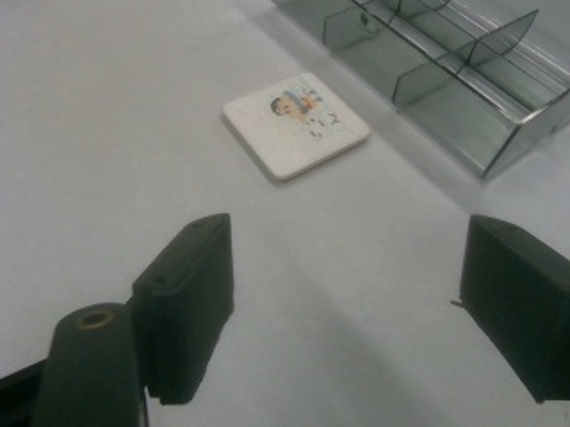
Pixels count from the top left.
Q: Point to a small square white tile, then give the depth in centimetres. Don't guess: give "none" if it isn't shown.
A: (296, 127), 19.6 cm
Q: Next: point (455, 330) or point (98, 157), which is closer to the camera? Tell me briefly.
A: Closer: point (455, 330)
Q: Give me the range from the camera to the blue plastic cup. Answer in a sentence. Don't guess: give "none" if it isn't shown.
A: none
